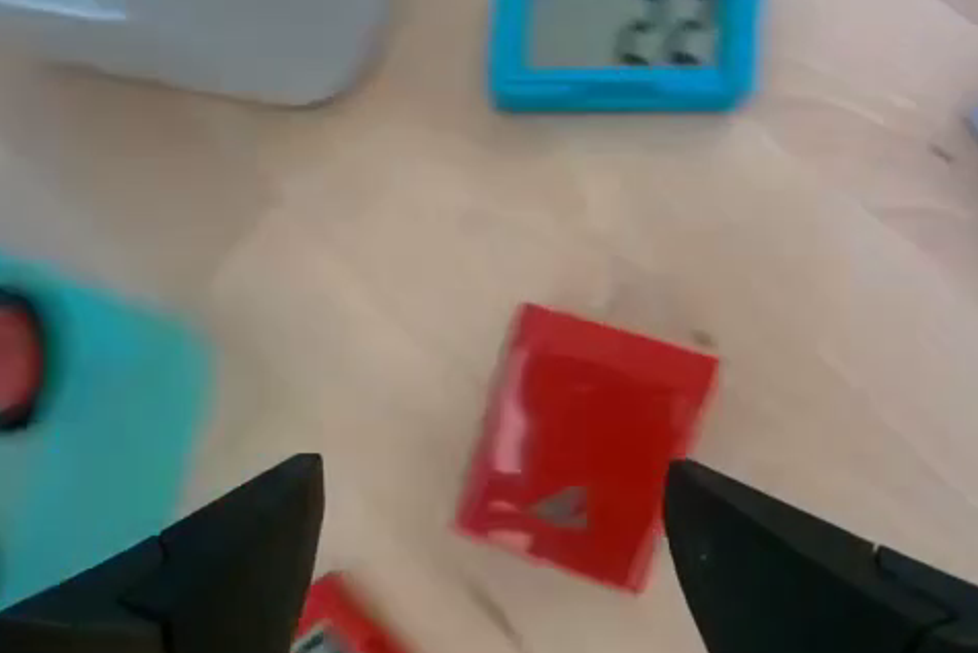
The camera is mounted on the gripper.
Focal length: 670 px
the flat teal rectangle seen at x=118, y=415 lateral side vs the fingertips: left
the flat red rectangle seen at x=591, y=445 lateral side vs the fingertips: right
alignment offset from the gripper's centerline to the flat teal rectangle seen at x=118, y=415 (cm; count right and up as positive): -10.4, -2.6
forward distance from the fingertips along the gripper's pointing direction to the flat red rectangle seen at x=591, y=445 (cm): 3.5
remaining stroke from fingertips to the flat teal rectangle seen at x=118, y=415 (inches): 3.4
